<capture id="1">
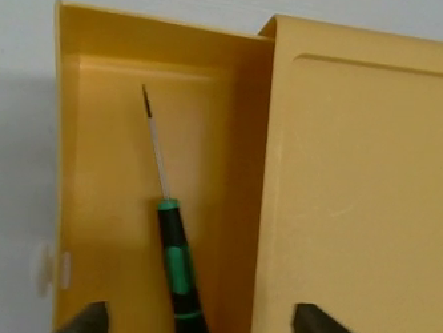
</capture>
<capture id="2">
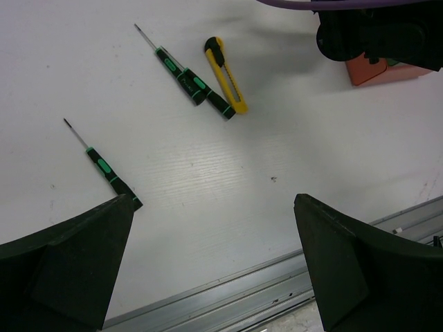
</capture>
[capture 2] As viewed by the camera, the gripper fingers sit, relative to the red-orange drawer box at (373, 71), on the left.
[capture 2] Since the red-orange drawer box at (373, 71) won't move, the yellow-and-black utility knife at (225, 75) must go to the right in the image to meet it.
